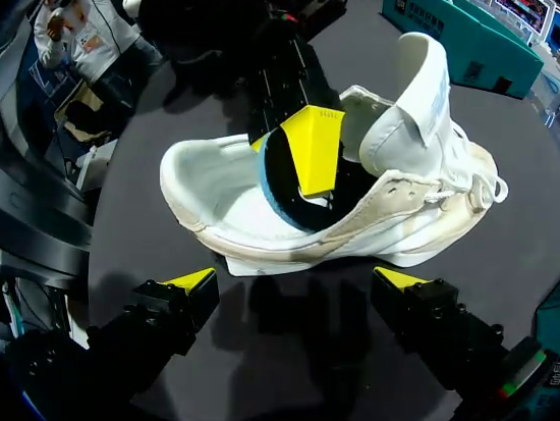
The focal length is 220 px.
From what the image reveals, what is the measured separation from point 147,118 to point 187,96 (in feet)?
0.279

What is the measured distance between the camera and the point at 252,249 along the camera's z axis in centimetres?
11.3

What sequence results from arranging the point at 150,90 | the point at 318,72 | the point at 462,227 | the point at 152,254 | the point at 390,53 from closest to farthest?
the point at 318,72
the point at 462,227
the point at 152,254
the point at 390,53
the point at 150,90

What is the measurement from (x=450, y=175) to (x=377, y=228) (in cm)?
5.5

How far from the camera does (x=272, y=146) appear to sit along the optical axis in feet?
0.357

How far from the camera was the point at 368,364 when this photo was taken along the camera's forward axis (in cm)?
14.3

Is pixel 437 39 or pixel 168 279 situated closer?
pixel 168 279

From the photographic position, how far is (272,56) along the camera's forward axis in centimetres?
9.5

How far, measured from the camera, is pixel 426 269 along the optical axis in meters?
0.163

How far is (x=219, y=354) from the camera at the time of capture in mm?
165

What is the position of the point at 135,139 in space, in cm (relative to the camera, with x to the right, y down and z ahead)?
(-24.2, -11.2, 28.6)

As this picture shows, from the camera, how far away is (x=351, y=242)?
4.29 inches

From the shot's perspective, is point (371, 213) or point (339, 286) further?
point (339, 286)

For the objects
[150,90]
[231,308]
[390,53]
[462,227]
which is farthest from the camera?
[150,90]

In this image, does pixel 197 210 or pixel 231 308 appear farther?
pixel 231 308

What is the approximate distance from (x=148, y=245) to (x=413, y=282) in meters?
0.251

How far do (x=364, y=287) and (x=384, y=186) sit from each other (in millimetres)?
122

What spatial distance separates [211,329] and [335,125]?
195mm

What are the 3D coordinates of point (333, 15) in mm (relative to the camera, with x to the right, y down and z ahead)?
(27, -105, 79)

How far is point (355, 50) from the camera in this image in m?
0.293

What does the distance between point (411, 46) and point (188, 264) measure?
9.49 inches

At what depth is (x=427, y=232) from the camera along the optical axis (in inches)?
5.06

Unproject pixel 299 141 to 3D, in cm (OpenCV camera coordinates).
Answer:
(0.8, -3.0, 9.0)
